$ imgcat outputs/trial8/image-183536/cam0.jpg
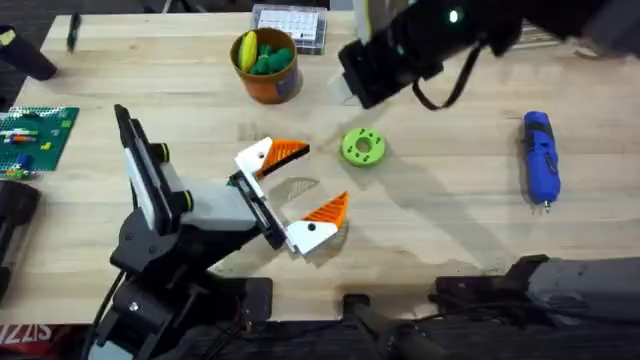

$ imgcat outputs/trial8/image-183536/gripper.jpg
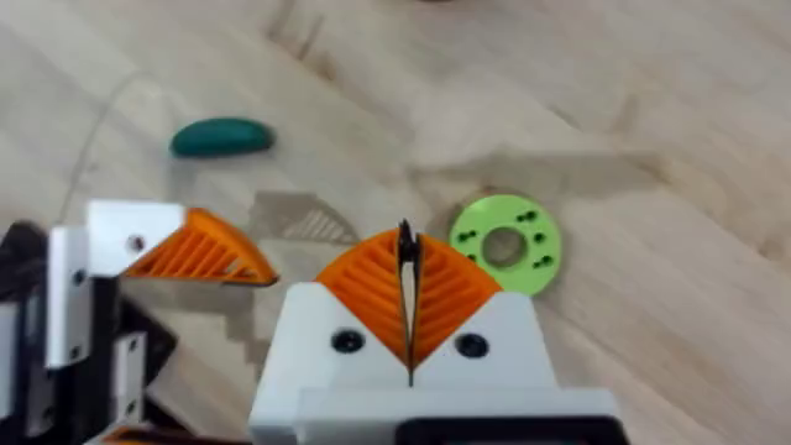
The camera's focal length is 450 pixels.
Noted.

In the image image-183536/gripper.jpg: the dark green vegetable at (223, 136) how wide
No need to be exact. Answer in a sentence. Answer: The dark green vegetable at (223, 136) is roughly 3 cm across.
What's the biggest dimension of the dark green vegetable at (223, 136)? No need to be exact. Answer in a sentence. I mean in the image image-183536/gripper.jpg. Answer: Tip to tip, the dark green vegetable at (223, 136) measures about 9 cm.
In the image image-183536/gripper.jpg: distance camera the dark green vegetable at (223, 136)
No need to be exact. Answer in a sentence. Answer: The dark green vegetable at (223, 136) appears at a camera distance of 38 cm.
